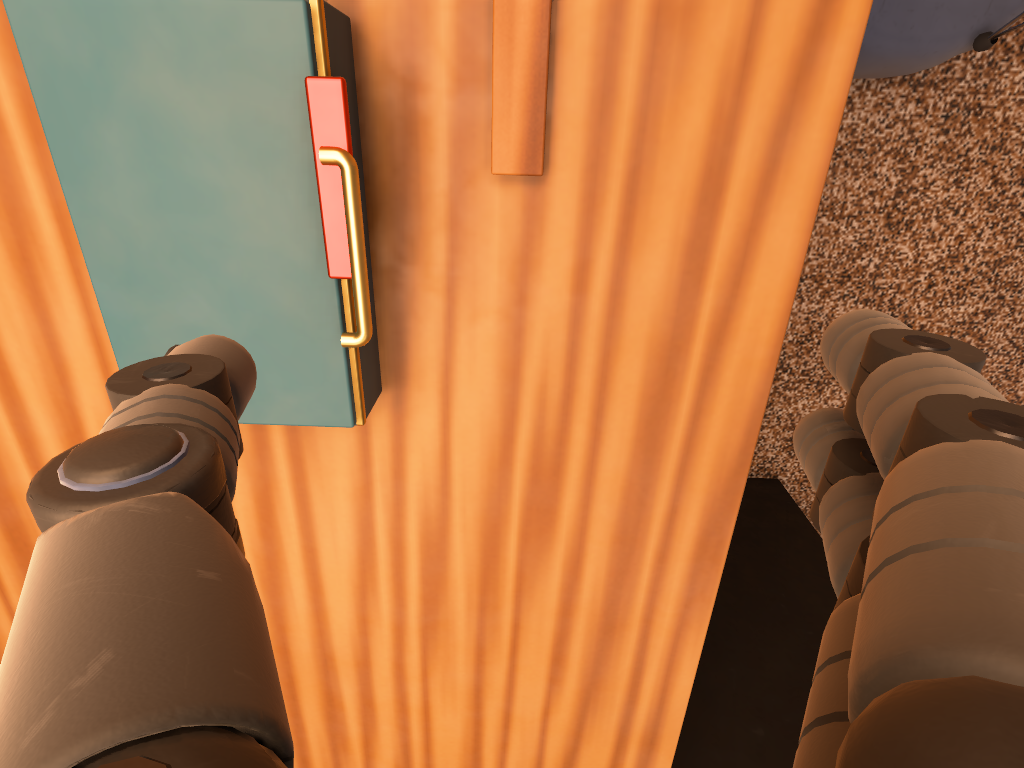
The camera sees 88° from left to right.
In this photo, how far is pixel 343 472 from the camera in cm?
40.3

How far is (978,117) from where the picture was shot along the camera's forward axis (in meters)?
1.10

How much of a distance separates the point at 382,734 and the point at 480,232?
51.2cm

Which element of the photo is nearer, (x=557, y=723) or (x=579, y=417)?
(x=579, y=417)

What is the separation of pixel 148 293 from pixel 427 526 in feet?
0.82

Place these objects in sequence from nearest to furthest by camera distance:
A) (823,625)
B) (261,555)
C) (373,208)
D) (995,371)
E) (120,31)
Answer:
(120,31) < (373,208) < (261,555) < (823,625) < (995,371)

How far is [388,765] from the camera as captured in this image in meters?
0.56

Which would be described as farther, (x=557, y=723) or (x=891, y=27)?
(x=891, y=27)

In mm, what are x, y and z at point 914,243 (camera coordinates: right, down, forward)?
(920, -321, 1209)

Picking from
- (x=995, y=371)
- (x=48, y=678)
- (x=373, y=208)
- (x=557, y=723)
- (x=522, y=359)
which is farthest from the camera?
(x=995, y=371)

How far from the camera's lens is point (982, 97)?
108.3cm

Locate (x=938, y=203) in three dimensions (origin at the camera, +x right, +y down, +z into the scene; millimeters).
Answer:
(945, -400, 1172)

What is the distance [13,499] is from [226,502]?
0.48 meters

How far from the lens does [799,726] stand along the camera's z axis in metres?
0.86

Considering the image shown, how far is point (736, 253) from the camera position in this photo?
0.33m

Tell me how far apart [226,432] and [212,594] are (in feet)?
0.18

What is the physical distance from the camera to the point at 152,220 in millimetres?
269

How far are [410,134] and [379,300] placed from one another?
102mm

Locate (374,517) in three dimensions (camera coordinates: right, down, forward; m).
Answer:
(-0.109, 0.106, 0.421)

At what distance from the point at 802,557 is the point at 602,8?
1267mm

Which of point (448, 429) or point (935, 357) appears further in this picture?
point (448, 429)

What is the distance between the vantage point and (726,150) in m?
0.30

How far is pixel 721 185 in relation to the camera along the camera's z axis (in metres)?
0.31
